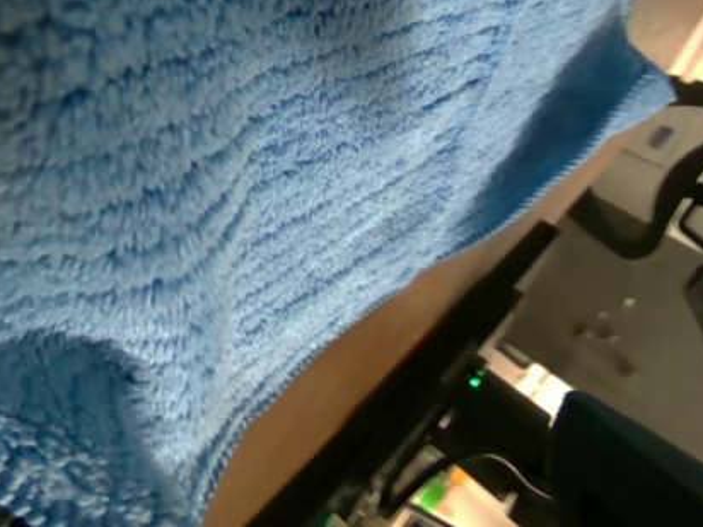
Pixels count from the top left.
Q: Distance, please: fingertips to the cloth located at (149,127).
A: roughly 6 cm
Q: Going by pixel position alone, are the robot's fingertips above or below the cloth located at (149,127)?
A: below
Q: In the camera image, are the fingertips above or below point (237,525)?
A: above
